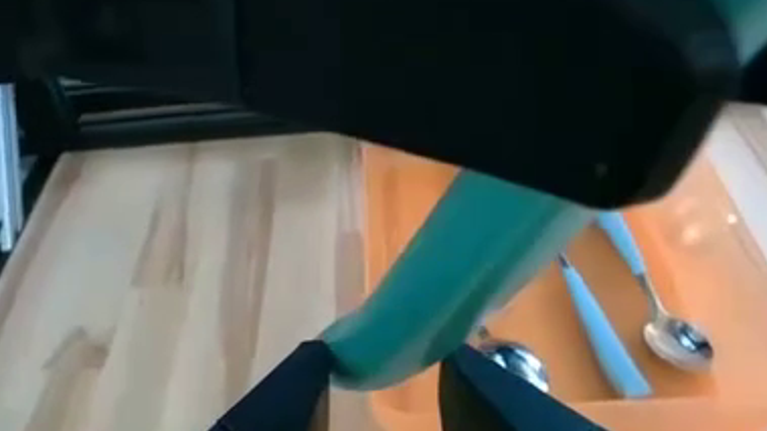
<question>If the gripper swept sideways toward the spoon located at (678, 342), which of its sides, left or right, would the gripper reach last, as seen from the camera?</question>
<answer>right</answer>
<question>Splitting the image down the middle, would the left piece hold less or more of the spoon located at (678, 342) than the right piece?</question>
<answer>less</answer>
